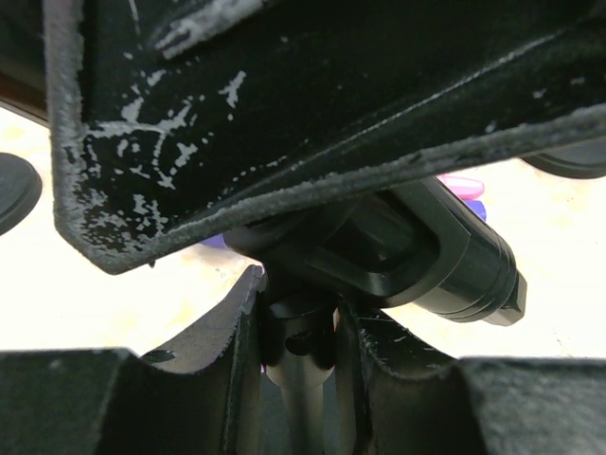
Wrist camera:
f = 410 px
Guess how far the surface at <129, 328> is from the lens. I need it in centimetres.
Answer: 28.8
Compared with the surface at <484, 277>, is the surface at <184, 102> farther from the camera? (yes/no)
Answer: no
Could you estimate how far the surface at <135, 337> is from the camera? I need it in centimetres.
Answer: 28.3
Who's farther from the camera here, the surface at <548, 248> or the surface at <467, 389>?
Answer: surface at <548, 248>
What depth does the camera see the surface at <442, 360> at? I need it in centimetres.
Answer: 7.4
